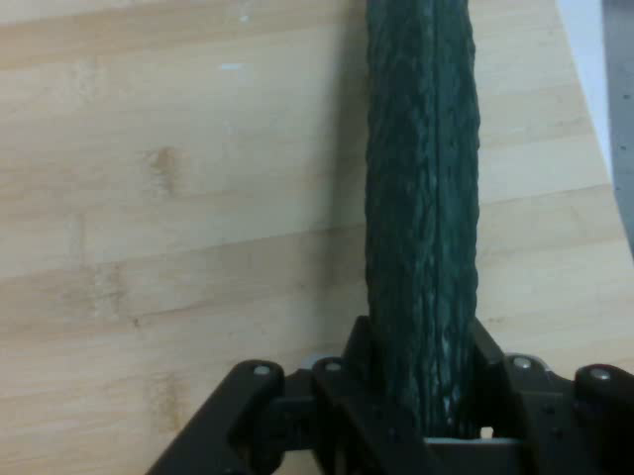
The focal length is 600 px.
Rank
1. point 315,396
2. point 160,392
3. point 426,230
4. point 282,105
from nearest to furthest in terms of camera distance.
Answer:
point 315,396 < point 426,230 < point 160,392 < point 282,105

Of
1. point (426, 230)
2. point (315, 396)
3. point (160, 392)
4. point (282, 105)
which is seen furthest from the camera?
point (282, 105)

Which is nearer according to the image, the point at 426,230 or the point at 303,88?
the point at 426,230

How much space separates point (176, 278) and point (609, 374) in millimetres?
167

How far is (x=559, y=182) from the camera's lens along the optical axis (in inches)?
10.26

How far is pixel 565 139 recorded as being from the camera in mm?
265

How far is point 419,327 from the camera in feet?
0.501

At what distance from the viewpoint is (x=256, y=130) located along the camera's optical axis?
0.864 ft

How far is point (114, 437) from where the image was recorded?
9.16 inches

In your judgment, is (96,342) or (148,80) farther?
(148,80)

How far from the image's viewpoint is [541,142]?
265 millimetres

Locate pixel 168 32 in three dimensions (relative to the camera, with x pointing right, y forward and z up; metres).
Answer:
(-0.068, 0.274, 0.093)

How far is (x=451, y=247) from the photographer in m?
0.160

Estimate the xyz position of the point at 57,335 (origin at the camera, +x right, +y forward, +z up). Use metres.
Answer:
(-0.104, 0.242, -0.040)

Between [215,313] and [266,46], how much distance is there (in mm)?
123

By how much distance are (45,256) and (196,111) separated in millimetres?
88

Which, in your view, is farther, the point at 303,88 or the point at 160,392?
the point at 303,88

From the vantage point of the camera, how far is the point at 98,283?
24.7 cm

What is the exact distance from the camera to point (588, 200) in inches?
10.19

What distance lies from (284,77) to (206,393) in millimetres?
140

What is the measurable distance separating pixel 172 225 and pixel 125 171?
1.26 inches

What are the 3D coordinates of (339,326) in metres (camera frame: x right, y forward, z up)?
(0.009, 0.244, -0.036)

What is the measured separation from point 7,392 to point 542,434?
0.209 metres
